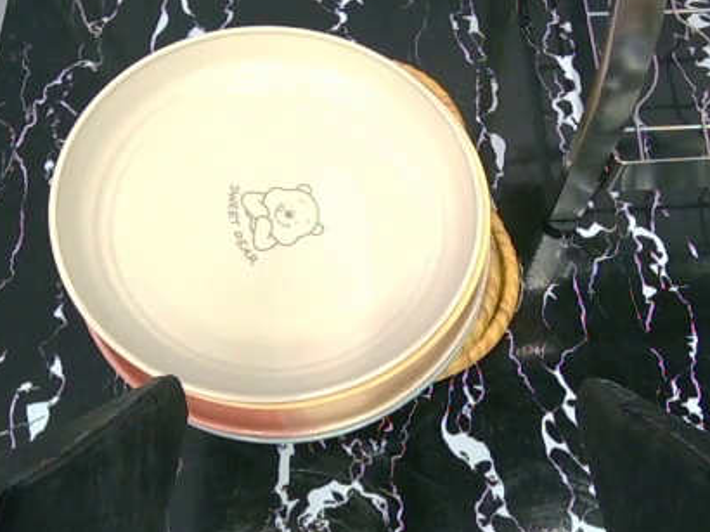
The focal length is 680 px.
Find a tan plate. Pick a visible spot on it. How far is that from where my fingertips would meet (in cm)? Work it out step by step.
Where the fingertips would meet: pixel (386, 399), depth ≈ 14.9 cm
Tan plate: pixel (272, 201), depth ≈ 33.3 cm
Ahead = object depth − fingertip depth = 33.3 − 14.9 = 18.4 cm
Right of the fingertips ≈ -5.9 cm
Down from the fingertips ≈ -7.3 cm
Straight-line distance = √(ahead² + right² + down²) = √(18.4² + (-5.9)² + (-7.3)²) = 20.7 cm
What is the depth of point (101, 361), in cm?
39.2
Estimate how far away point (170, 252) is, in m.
0.314
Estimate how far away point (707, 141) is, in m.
0.425
